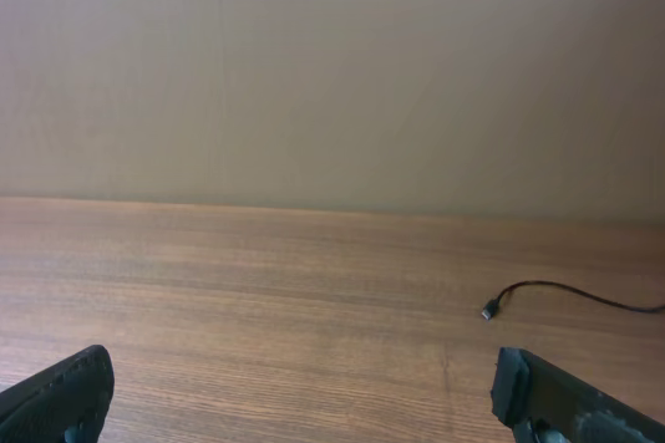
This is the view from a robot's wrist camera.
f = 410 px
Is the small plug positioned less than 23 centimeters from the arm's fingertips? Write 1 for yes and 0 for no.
0
